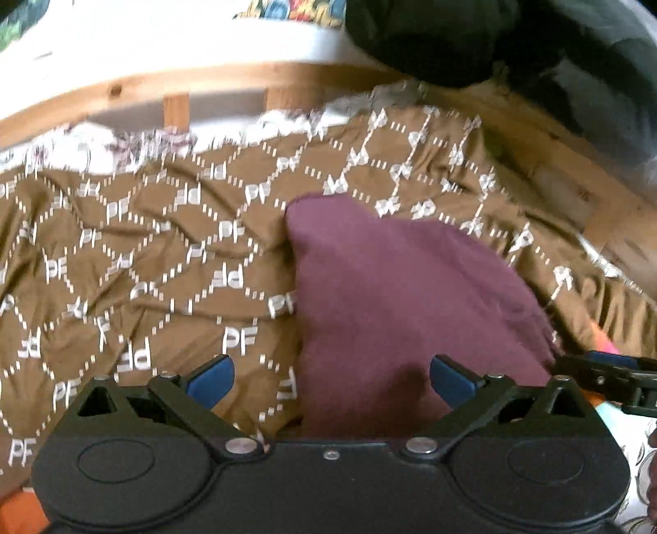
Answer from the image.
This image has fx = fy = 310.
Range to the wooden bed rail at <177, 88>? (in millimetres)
393
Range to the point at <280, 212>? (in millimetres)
355
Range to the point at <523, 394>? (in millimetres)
79
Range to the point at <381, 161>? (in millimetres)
419
